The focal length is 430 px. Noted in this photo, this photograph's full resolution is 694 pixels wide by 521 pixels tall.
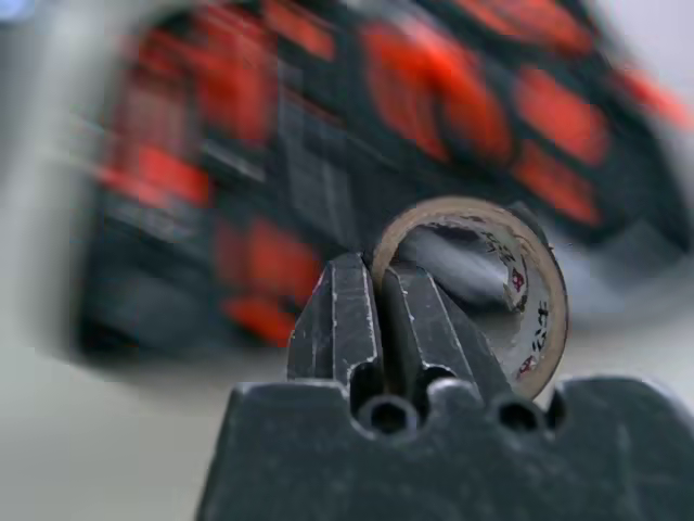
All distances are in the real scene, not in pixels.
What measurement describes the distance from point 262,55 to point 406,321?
0.728 ft

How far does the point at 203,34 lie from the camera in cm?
25.7

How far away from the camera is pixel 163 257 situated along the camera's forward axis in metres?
0.194

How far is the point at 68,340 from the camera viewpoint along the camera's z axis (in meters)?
0.176

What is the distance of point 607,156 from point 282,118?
159mm

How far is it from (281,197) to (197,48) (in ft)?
0.392

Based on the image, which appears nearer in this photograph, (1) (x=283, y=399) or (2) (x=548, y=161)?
(1) (x=283, y=399)

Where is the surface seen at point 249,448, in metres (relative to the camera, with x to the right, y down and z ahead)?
(-0.011, 0.022, 0.047)

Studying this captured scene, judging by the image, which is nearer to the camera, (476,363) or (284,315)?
(476,363)

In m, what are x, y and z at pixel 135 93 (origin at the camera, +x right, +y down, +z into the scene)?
(-0.119, -0.090, 0.238)

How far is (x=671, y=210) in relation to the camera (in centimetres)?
18.5

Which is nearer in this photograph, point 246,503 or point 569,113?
point 246,503

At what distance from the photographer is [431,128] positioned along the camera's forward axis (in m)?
0.213

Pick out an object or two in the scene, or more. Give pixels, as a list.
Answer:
- tape roll (495, 287)

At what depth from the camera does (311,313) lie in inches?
2.96

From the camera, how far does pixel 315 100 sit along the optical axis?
8.87 inches

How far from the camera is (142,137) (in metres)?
0.223

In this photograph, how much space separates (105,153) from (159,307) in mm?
95
